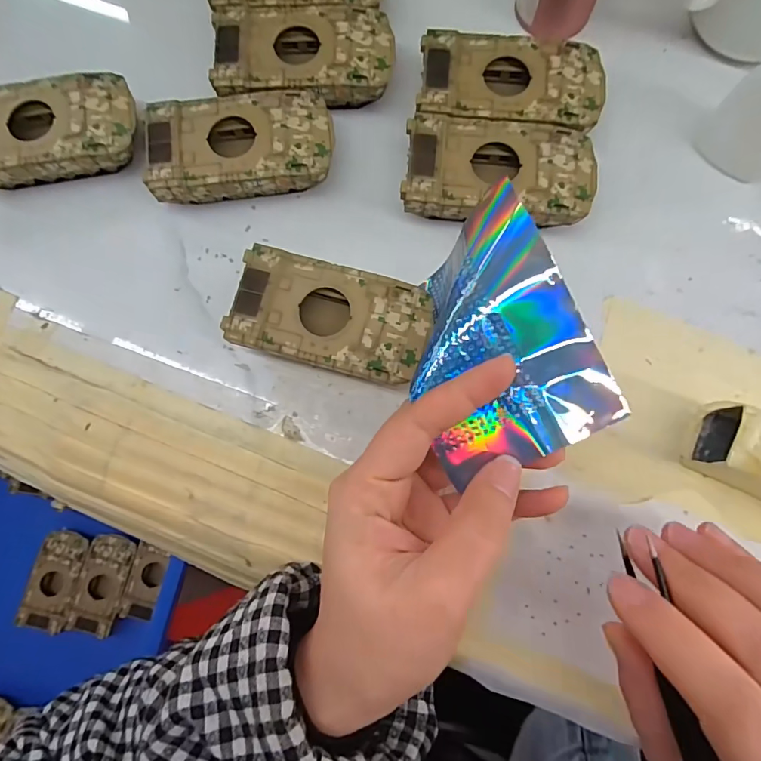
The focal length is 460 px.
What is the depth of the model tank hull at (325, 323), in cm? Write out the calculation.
Edges: (237, 288), (428, 340)
Actual size ≈ 10.0 cm
Apparent size = √((428 - 237)² + (340 - 288)²) = 198 px
Depth = focal length × actual size / apparent size = 460 × 10.0 / 198 = 23.2 cm
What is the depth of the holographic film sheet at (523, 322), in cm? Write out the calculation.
Edges: (493, 185), (615, 424)
Actual size ≈ 10.9 cm
Apparent size = √((615 - 493)² + (424 - 185)²) = 268 px
Depth = focal length × actual size / apparent size = 460 × 10.9 / 268 = 18.7 cm
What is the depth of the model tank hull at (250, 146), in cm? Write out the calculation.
Edges: (146, 156), (334, 137)
Actual size ≈ 10.2 cm
Apparent size = √((334 - 146)² + (156 - 137)²) = 189 px
Depth = focal length × actual size / apparent size = 460 × 10.2 / 189 = 24.8 cm
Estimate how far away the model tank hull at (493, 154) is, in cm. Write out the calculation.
Edges: (407, 163), (597, 182)
Actual size ≈ 10.2 cm
Apparent size = √((597 - 407)² + (182 - 163)²) = 191 px
Depth = focal length × actual size / apparent size = 460 × 10.2 / 191 = 24.6 cm
